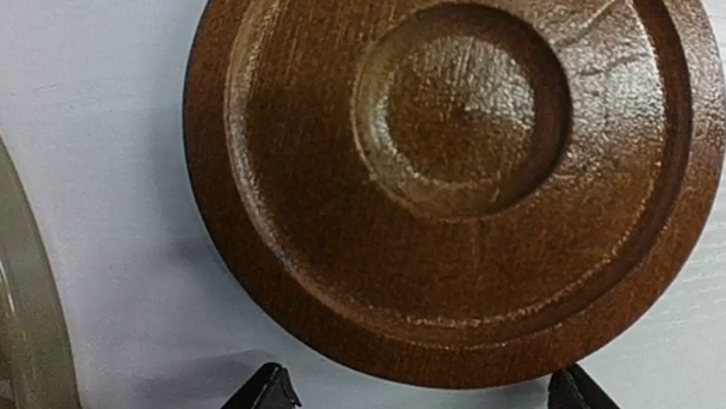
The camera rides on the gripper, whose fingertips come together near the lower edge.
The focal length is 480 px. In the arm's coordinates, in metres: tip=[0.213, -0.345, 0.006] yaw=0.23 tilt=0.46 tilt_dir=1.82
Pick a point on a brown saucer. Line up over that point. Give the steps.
Brown saucer: at (455, 94)
Spot straight below the gripper: (423, 382)
Gap right in the image: about 0.007 m
Gap up in the image: about 0.062 m
Image right, in the arm's axes = (cos(yaw), sin(yaw)) = (cos(0.23), sin(0.23)) = (0.974, 0.228)
Image up, in the arm's axes = (-sin(yaw), cos(yaw)) = (-0.228, 0.974)
Move = gap right * image right + gap up * image up = 0.007 * (0.974, 0.228) + 0.062 * (-0.228, 0.974) = (-0.007, 0.062) m
Goal = tip + move = (0.213, -0.345) + (-0.007, 0.062) = (0.206, -0.283) m
Length of the move = sqrt((-0.007)^2 + 0.062^2) = 0.062 m
Already lined up (within 0.02 m)? 0.062 >= 0.02, so no
